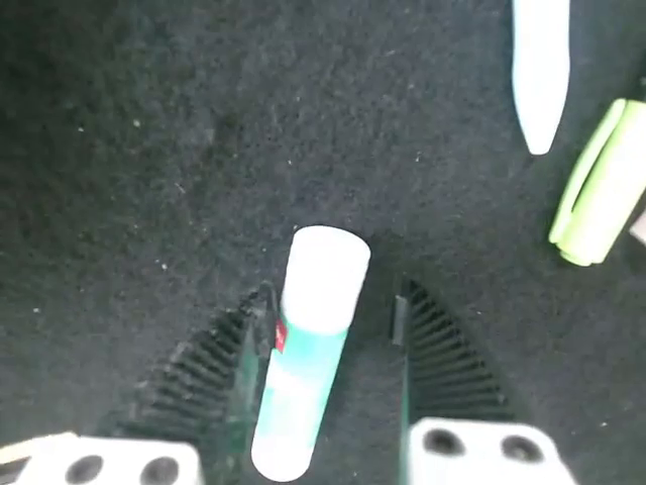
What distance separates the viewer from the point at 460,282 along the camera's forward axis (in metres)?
0.135

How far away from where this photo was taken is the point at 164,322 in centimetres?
14.1

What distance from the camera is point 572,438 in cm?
16.2

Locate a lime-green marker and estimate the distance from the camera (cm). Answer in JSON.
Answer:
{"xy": [596, 182], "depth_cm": 11.7}

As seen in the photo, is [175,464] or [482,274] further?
[482,274]

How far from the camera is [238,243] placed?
130mm

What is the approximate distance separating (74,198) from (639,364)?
0.589 ft

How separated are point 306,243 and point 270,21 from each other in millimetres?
52

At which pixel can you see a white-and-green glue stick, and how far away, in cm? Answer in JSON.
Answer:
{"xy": [308, 354], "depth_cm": 12.2}

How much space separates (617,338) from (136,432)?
14.0 centimetres

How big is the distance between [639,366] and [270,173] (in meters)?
0.134

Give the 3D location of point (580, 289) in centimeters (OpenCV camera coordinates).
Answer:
(7.8, 1.5, 13.6)

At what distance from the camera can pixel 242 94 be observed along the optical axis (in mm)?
112

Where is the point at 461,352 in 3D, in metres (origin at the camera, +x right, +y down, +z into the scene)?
(0.031, 0.025, 0.100)

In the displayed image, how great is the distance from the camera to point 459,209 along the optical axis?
12.5 centimetres

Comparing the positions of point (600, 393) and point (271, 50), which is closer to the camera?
point (271, 50)

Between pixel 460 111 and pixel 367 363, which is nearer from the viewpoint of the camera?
pixel 460 111

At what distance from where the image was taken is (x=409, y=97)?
0.112 meters

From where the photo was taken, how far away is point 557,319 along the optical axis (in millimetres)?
141
